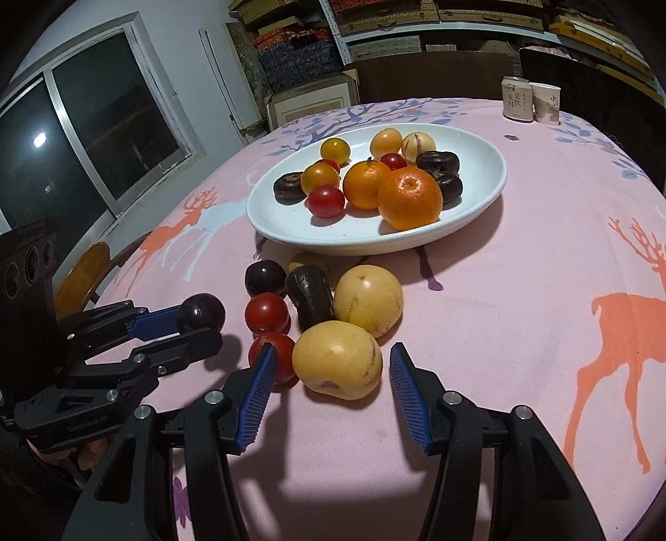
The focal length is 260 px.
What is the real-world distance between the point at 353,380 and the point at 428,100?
646mm

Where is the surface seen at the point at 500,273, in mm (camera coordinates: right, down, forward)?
(111, -7, 145)

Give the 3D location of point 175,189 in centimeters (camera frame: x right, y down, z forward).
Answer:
(-86.1, -51.1, 111.9)

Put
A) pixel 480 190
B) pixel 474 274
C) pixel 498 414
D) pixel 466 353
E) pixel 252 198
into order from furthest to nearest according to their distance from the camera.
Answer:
pixel 252 198, pixel 480 190, pixel 474 274, pixel 466 353, pixel 498 414

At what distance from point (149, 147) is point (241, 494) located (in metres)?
1.57

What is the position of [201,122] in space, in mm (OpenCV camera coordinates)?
(-762, -924, 1107)

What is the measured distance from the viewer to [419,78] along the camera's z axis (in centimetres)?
92.0

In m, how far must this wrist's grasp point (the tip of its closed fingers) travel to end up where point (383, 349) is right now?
0.03

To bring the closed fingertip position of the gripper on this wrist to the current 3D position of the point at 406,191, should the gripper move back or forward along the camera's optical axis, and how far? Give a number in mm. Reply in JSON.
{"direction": "forward", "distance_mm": 26}

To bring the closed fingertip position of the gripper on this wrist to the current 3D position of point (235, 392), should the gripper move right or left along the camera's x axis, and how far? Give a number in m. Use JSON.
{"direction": "left", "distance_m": 0.036}

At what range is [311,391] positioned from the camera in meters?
0.13

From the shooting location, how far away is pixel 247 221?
0.955ft

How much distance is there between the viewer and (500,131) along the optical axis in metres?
0.30

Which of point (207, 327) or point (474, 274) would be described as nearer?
point (207, 327)

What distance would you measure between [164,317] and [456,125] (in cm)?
47.7

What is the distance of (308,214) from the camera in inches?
9.38

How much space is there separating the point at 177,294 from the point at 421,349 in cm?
23.6

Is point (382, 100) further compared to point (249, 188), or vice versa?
point (382, 100)

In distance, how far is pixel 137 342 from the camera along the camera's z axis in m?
0.21

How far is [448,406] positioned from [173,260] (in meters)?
0.33

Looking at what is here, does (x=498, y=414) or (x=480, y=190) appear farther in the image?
(x=480, y=190)

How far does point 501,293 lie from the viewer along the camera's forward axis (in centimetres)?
13.6

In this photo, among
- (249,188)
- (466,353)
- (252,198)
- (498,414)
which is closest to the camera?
(498,414)

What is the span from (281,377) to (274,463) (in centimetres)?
4.9

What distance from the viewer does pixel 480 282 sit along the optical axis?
5.77 inches

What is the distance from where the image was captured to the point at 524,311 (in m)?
0.12

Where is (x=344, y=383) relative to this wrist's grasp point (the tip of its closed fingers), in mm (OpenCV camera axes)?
(3, 6, -24)
